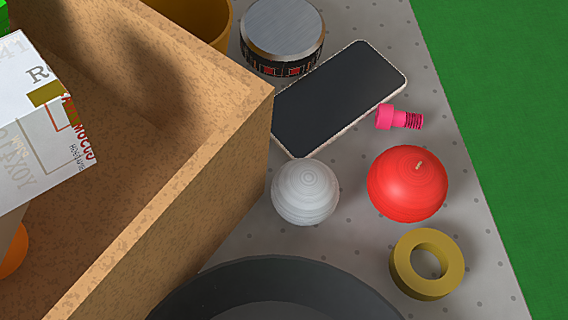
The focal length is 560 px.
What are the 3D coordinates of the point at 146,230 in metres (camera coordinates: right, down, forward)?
(-0.078, 0.040, 0.314)

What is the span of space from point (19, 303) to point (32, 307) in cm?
1.2

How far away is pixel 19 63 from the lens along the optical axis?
0.328 m

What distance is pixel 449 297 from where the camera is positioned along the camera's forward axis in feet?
1.589

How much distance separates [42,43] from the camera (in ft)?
1.836

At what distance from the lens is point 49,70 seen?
32.6cm

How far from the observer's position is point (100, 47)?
0.468 metres

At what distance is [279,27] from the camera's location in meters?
0.557

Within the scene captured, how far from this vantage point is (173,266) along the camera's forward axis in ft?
1.322

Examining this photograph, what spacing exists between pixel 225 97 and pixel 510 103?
1.400 metres

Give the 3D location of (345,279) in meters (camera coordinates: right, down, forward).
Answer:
(0.047, 0.093, 0.442)

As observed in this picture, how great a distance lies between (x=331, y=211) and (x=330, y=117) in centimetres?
11.0

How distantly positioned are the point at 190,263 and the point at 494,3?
162.7cm

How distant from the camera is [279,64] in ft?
1.795

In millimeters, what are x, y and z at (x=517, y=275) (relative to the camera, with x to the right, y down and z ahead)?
(557, 276, 1395)

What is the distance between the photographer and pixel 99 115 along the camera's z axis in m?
0.534

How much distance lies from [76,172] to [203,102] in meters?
0.108
